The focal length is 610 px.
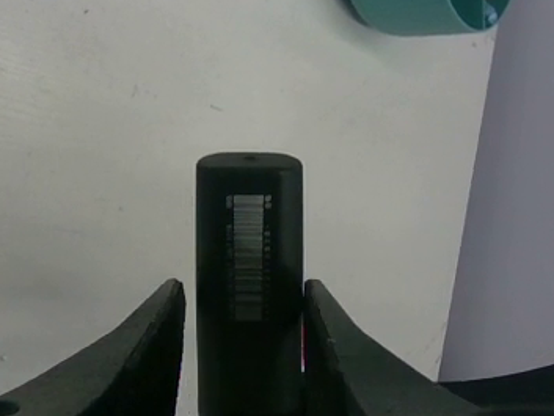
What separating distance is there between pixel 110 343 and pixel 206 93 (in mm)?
300

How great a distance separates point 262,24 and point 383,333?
31.7 cm

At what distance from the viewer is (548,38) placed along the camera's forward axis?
2.320 ft

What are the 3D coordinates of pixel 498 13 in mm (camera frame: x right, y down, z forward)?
(172, -151, 480)

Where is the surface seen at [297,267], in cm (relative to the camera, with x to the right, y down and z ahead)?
(0.5, 1.4, 14.4)

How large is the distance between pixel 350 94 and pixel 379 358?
42.4cm

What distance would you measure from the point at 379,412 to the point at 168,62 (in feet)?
1.051

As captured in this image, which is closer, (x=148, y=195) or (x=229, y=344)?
(x=229, y=344)

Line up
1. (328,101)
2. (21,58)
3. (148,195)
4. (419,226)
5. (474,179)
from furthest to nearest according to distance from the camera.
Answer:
1. (474,179)
2. (419,226)
3. (328,101)
4. (148,195)
5. (21,58)

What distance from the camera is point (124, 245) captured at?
35.5cm

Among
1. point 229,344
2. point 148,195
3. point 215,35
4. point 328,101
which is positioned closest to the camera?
point 229,344

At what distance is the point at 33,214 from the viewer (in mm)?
311

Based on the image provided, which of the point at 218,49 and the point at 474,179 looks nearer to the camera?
the point at 218,49

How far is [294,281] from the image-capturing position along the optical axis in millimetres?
144

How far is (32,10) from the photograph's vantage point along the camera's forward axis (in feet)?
0.984

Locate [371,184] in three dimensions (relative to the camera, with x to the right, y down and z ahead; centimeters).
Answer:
(8.2, -2.1, 54.1)

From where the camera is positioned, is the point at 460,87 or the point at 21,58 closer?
the point at 21,58

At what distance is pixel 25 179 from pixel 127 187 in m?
0.062

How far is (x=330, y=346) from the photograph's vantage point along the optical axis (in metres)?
0.103

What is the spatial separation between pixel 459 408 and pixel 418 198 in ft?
1.781

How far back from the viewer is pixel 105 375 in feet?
0.295

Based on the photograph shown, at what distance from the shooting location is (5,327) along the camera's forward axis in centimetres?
30.6

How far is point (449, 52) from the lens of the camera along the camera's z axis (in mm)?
623
